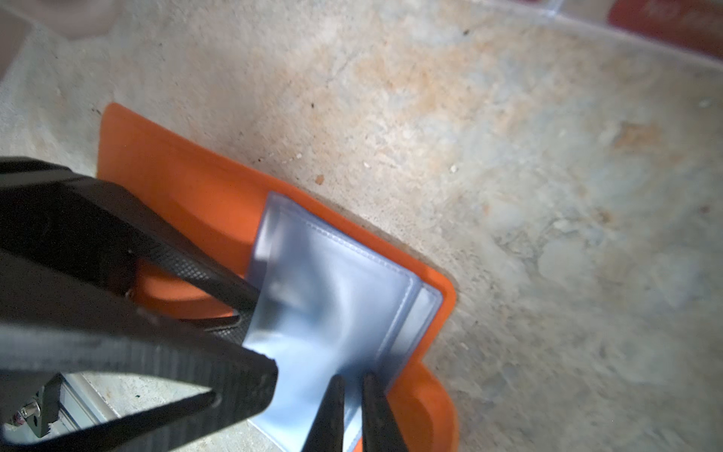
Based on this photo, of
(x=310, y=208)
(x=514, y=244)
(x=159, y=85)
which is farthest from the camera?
(x=159, y=85)

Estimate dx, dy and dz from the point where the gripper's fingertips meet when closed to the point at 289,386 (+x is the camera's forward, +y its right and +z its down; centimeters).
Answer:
(0.8, -2.3, 0.4)

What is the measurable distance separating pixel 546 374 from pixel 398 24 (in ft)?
0.361

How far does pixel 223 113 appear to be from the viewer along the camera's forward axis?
0.357 feet

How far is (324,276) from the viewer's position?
9.2cm

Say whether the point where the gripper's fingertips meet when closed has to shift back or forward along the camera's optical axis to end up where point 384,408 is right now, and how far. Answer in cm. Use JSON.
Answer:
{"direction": "back", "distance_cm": 2.0}

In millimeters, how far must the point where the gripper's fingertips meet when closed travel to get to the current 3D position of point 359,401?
7

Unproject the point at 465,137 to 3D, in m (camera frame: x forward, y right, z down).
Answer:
(0.076, 0.035, -0.030)

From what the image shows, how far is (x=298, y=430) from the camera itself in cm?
10.6

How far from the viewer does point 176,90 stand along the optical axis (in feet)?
0.385

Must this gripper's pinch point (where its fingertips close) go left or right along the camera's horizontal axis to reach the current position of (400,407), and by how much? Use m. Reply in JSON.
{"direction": "right", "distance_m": 0.019}

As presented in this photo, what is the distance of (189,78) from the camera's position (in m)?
0.113

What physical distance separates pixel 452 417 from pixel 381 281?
51mm

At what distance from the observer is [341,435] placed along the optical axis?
0.068m

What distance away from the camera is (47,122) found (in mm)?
163

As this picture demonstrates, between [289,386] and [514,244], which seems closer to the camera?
[514,244]

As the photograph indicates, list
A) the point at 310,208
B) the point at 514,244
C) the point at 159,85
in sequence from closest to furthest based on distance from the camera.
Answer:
the point at 514,244 < the point at 310,208 < the point at 159,85

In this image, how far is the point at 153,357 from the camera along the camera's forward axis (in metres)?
0.056

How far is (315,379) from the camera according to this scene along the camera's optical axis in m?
0.099

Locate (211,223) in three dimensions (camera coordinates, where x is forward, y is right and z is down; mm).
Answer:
(103, -56, -8)

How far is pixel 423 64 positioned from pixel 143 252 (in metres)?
0.108

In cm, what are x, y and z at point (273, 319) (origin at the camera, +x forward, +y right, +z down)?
(10.0, -3.0, 2.8)

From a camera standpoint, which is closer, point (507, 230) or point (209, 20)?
point (507, 230)

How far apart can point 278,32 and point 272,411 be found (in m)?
0.140

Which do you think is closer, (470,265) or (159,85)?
(470,265)

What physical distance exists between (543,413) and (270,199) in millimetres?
113

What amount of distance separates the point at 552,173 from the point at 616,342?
0.047 metres
